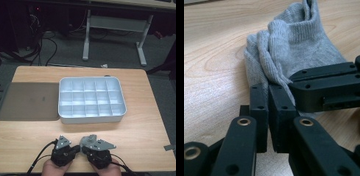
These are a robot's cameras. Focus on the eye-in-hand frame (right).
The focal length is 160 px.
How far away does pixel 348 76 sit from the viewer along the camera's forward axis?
0.300ft

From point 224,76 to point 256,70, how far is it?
34 mm

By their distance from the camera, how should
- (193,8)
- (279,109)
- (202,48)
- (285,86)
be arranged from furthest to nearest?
(193,8)
(202,48)
(285,86)
(279,109)

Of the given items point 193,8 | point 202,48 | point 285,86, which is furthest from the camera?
point 193,8

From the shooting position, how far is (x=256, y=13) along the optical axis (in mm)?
179

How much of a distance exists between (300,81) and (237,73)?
54 millimetres

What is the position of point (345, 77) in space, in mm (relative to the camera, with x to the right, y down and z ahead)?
(39, -6, 90)

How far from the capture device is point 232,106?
0.351 feet

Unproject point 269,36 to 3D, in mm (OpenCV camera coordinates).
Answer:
(-2, -31, 95)

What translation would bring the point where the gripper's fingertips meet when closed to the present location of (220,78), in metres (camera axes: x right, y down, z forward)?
(-0.032, -0.014, 0.001)

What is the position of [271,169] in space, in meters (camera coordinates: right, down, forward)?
(0.000, 0.049, 0.097)

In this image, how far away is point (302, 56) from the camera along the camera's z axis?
0.355 feet

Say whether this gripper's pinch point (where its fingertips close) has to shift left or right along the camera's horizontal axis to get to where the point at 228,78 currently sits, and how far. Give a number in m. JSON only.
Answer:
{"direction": "left", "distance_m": 0.027}

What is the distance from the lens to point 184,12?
0.14m

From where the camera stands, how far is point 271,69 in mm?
90

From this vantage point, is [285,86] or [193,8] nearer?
[285,86]

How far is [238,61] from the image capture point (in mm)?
131

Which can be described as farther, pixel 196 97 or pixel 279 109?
pixel 196 97

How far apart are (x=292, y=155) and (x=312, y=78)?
0.05 m

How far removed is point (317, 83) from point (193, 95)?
0.251 feet

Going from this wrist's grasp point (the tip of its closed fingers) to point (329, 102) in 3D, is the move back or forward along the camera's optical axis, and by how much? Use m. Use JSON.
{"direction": "back", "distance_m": 0.026}

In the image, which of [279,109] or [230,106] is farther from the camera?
[230,106]

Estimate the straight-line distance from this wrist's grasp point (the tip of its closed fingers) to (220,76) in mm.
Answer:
36

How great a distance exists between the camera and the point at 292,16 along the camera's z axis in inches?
4.34

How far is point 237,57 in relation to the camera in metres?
0.13

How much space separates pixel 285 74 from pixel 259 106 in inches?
1.47
